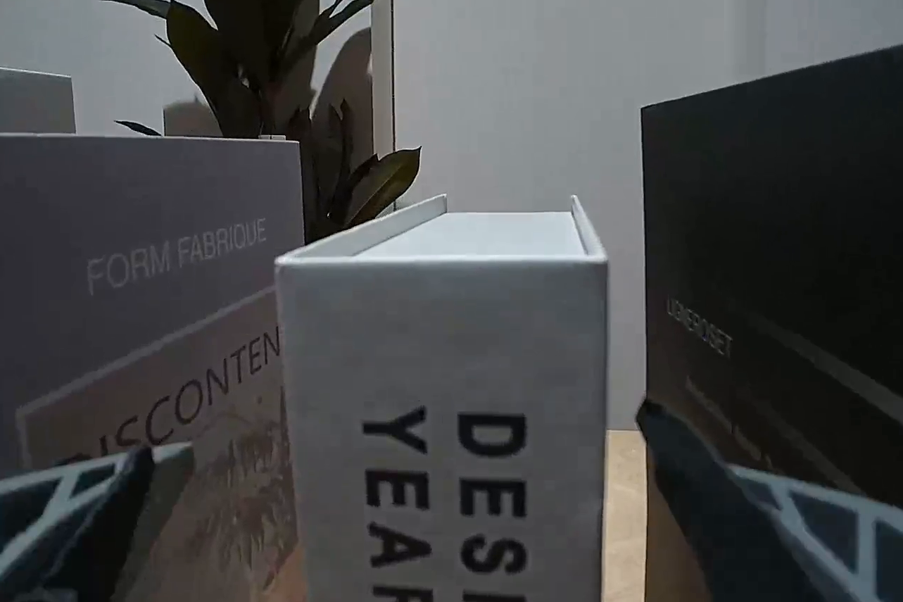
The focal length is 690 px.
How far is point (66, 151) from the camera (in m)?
0.123
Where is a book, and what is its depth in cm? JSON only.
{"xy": [447, 336], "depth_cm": 9.0}
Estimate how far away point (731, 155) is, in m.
0.158
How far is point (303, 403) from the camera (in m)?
0.096
